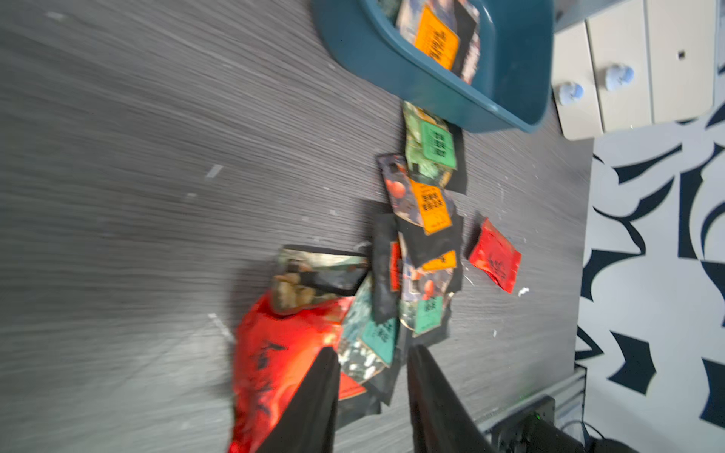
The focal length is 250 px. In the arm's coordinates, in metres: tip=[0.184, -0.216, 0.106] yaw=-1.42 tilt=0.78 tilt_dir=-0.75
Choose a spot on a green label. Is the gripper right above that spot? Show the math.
Green label: at (429, 315)
Going straight down, the gripper lands at: (304, 317)
Error right in the picture ≈ 0.118 m
Error up in the picture ≈ -0.029 m
Picture right, in the arm's axes = (cos(yaw), sin(yaw)) = (cos(-1.42), sin(-1.42)) = (0.150, -0.989)
Picture up, in the arm's axes = (-sin(yaw), cos(yaw)) = (0.989, 0.150)
Move = error right · picture right + error up · picture up = 0.118 · (0.150, -0.989) + (-0.029) · (0.989, 0.150) = (-0.011, -0.121) m
Goal = tip + move = (0.184, -0.216) + (-0.011, -0.121) = (0.173, -0.337) m
Distance to move = √((-0.011)² + (-0.121)²) = 0.121 m
Lined up (within 0.02 m)? 0.121 ≥ 0.02, so no
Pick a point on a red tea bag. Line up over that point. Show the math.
Red tea bag: at (494, 257)
Going straight down, the gripper lands at: (304, 317)
Error right in the picture ≈ 0.251 m
Error up in the picture ≈ 0.004 m
Picture right, in the arm's axes = (cos(yaw), sin(yaw)) = (cos(-1.42), sin(-1.42)) = (0.150, -0.989)
Picture up, in the arm's axes = (-sin(yaw), cos(yaw)) = (0.989, 0.150)
Move = error right · picture right + error up · picture up = 0.251 · (0.150, -0.989) + 0.004 · (0.989, 0.150) = (0.042, -0.248) m
Goal = tip + move = (0.184, -0.216) + (0.042, -0.248) = (0.226, -0.464) m
Distance to move = √(0.042² + (-0.248)²) = 0.252 m
Already lined up (within 0.02 m)? 0.252 ≥ 0.02, so no
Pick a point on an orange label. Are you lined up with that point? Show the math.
Orange label: at (431, 203)
Going straight down, the gripper lands at: (304, 317)
Error right in the picture ≈ 0.125 m
Error up in the picture ≈ 0.062 m
Picture right, in the arm's axes = (cos(yaw), sin(yaw)) = (cos(-1.42), sin(-1.42)) = (0.150, -0.989)
Picture up, in the arm's axes = (-sin(yaw), cos(yaw)) = (0.989, 0.150)
Move = error right · picture right + error up · picture up = 0.125 · (0.150, -0.989) + 0.062 · (0.989, 0.150) = (0.080, -0.114) m
Goal = tip + move = (0.184, -0.216) + (0.080, -0.114) = (0.264, -0.330) m
Distance to move = √(0.080² + (-0.114)²) = 0.139 m
Lined up (within 0.02 m)? 0.139 ≥ 0.02, so no
